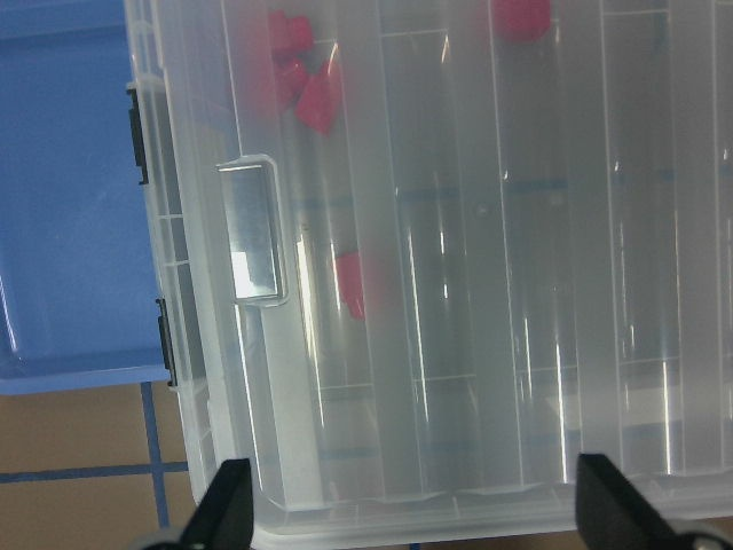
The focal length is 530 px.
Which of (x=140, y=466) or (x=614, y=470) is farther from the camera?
(x=140, y=466)

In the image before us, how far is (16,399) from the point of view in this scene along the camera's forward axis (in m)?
0.491

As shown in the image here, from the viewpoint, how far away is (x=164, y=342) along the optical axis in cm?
30.4

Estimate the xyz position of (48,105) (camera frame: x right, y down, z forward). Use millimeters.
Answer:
(-276, -147, 456)

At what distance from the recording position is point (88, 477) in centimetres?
50.3

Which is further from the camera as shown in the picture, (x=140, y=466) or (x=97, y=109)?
(x=140, y=466)

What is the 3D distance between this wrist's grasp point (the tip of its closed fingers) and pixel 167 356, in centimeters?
19.3

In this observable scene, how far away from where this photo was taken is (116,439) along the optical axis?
49.7 centimetres

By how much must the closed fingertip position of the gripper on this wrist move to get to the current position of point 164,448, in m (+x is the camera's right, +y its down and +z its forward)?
(-0.205, 0.103, 0.338)

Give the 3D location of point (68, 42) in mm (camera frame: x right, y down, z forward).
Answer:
(-256, -199, 449)

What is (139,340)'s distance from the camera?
0.482m

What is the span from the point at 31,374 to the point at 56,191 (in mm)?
161

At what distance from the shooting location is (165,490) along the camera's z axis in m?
0.504

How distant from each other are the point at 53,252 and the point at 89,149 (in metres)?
0.098

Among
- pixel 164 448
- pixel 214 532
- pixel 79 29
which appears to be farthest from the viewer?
pixel 164 448

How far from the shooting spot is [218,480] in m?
0.131

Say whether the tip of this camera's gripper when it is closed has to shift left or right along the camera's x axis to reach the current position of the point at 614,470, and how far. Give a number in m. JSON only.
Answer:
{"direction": "right", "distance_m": 0.048}

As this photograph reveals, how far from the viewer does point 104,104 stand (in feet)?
1.494

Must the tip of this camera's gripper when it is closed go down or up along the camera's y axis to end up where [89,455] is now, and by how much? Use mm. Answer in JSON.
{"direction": "down", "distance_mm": 111}

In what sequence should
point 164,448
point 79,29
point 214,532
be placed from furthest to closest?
point 164,448 > point 79,29 > point 214,532

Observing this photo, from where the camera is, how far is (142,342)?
48.2cm

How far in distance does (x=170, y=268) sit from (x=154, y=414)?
253mm

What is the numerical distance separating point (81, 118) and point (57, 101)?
0.081 ft

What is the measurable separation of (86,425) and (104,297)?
0.125 meters

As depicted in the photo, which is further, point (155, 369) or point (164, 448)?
point (164, 448)

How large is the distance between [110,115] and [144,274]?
0.459ft

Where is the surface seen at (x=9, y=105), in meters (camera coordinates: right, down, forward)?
(-0.310, -0.148, 0.455)
